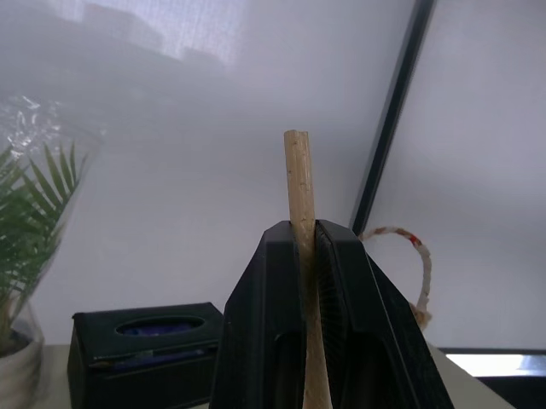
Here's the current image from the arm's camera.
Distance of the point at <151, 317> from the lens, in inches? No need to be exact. 18 inches, roughly.
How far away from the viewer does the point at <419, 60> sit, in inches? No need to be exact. The camera is 29 inches from the point at <419, 60>.
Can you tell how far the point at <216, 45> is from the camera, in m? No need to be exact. 0.58 metres, roughly.
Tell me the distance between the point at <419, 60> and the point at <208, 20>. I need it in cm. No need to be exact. My estimate is 46 centimetres.
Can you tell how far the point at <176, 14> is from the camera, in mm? 539 millimetres from the camera.
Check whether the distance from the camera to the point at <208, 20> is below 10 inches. no
